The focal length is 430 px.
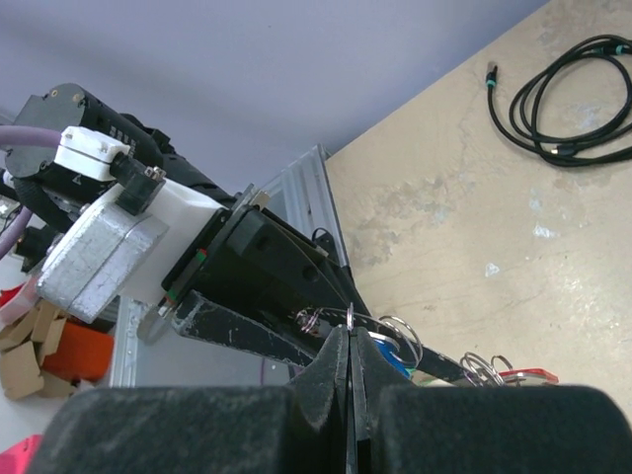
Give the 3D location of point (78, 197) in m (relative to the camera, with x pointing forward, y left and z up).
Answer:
(0.234, 0.123, 0.021)

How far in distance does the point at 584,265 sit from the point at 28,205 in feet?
1.523

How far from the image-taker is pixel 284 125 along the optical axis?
2.392ft

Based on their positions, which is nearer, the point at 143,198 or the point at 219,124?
the point at 143,198

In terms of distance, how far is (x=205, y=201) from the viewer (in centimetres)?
21.5

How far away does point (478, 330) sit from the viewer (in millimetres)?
463

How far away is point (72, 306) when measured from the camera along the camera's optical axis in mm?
162

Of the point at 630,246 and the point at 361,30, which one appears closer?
the point at 630,246

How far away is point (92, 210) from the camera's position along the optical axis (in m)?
0.163

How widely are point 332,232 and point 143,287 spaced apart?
0.471 meters

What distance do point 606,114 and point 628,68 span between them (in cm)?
6.4

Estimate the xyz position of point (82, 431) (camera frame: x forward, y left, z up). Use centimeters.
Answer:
(3.3, 1.7, -1.5)

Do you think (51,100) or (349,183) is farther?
(349,183)

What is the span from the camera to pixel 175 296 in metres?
0.211

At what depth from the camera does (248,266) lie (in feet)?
0.727

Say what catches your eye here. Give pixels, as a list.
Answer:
- thin split ring (349, 318)
- blue tag (392, 352)
- red key tag (533, 375)

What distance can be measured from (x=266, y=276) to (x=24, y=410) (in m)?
2.705

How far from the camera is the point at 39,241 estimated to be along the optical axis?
157.6 centimetres
